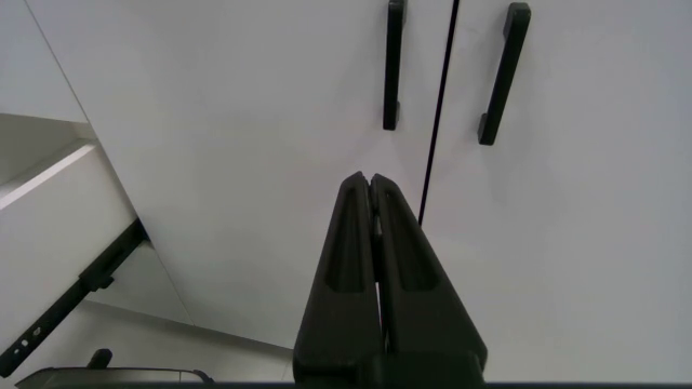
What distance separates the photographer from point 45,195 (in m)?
0.39

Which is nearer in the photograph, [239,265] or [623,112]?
[623,112]

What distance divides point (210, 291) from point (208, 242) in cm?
11.9

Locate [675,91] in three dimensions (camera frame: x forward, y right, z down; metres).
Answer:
(0.239, 0.221, -0.073)

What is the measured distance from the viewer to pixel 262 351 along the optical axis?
699mm

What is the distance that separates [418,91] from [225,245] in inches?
12.88

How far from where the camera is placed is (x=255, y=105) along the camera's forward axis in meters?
0.33

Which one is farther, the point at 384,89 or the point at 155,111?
the point at 155,111

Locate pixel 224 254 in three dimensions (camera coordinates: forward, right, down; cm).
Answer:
(48.7, -16.7, 7.6)

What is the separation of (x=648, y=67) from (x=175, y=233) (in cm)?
52.2

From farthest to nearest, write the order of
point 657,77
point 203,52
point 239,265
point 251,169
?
point 239,265
point 251,169
point 203,52
point 657,77

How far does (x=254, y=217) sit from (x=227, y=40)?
0.20 m

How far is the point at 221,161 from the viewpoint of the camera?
15.00 inches

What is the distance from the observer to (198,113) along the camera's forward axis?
13.79 inches

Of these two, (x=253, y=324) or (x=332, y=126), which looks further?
(x=253, y=324)

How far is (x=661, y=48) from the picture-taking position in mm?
226

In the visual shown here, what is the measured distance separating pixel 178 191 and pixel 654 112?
18.14 inches

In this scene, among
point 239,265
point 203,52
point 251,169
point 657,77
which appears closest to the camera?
point 657,77

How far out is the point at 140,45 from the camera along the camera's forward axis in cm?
31.9

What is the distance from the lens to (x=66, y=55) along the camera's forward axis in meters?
0.35

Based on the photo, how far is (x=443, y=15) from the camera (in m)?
0.24

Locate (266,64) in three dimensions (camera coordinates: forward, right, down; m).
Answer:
(0.297, -0.067, -0.113)

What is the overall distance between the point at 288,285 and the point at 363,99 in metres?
0.30
